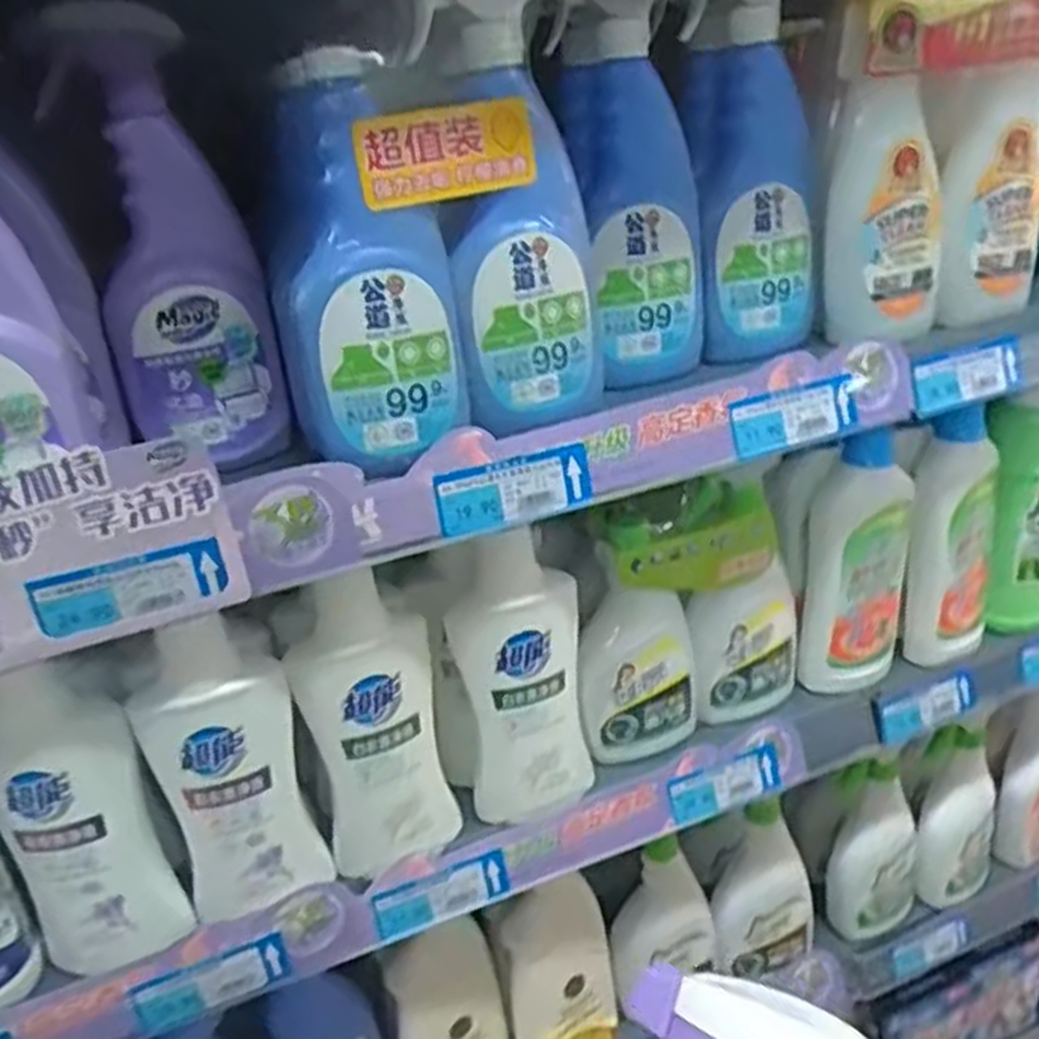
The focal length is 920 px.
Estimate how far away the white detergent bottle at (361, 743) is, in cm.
64.3
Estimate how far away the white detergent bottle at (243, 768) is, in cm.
60.9
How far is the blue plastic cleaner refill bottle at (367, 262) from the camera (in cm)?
52.8
